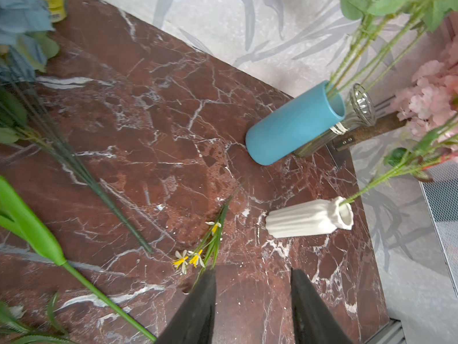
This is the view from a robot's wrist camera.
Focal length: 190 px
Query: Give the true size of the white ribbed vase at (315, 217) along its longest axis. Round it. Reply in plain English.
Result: Maybe 18 cm.
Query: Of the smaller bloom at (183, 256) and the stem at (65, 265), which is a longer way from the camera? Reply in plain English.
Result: The smaller bloom is further away.
